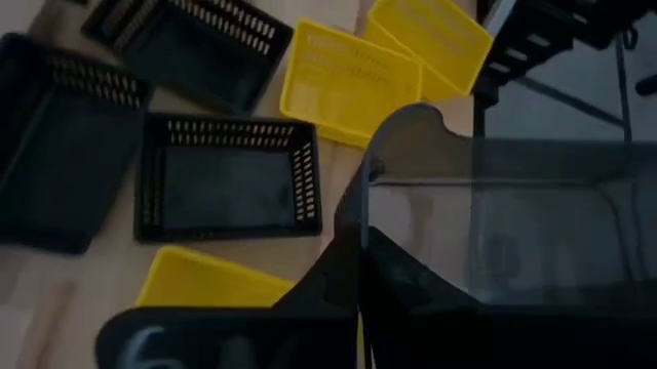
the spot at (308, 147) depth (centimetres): 33
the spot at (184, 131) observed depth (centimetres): 31
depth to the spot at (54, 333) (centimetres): 27
